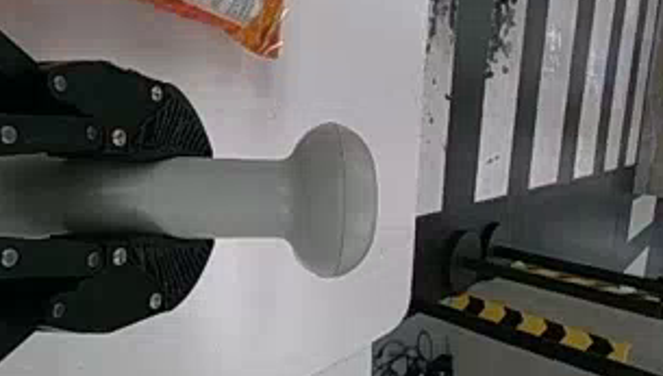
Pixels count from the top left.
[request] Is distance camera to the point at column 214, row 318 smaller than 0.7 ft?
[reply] no
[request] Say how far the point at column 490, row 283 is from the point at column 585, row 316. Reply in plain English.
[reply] The segment joining the point at column 490, row 283 and the point at column 585, row 316 has a length of 1.7 ft.
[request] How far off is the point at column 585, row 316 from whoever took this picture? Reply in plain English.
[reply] Measured from the camera, the point at column 585, row 316 is 6.9 ft away.
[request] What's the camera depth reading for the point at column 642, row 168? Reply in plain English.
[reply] The camera depth at the point at column 642, row 168 is 17.9 ft.
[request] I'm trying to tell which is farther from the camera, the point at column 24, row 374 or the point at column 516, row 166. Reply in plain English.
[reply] Seen from the camera, of the point at column 24, row 374 and the point at column 516, row 166 the further one is the point at column 516, row 166.
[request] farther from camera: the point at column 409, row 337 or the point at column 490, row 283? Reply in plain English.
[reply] As for the point at column 409, row 337 and the point at column 490, row 283, the farther away is the point at column 490, row 283.
